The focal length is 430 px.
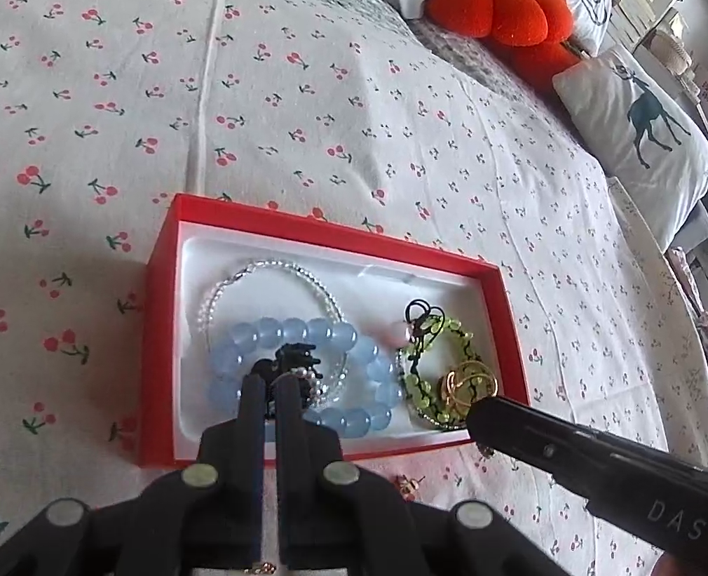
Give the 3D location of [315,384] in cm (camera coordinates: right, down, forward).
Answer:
(-1.4, 3.5, 15.4)

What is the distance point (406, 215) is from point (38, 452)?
26.4cm

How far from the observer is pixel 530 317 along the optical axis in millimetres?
332

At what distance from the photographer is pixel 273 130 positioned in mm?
270

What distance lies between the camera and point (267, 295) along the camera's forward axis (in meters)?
0.166

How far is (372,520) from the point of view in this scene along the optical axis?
0.067 metres

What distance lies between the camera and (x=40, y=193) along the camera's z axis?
0.157 meters

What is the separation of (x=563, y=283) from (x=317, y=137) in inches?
11.50

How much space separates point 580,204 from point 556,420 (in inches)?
17.65

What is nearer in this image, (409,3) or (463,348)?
(463,348)

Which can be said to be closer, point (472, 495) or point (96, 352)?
point (96, 352)

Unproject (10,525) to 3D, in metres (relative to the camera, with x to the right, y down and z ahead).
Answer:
(-0.111, 0.084, 0.095)

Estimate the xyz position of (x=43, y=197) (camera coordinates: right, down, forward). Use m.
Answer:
(-0.140, -0.042, 0.157)

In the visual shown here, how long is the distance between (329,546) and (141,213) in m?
0.174

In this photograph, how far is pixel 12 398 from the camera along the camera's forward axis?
117 millimetres

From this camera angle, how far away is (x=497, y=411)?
0.522 feet

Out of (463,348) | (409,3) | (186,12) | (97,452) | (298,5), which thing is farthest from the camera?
(409,3)

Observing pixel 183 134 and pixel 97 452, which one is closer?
pixel 97 452

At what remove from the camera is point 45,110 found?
178 millimetres

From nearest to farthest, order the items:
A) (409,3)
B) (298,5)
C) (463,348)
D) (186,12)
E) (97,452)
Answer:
(97,452), (463,348), (186,12), (298,5), (409,3)

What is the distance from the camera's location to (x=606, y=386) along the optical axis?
1.242 feet

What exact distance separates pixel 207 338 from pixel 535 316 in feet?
0.923

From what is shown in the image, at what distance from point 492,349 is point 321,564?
181mm
